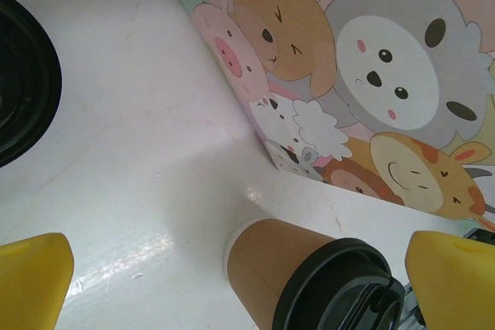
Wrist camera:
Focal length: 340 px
[request] If I pad the canvas so the black lid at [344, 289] ends up centred, which side needs no padding, left or right?
[reply] left
[request] Does a leftward nudge carry the black lid away from the centre or toward the centre of the image?
[reply] toward the centre
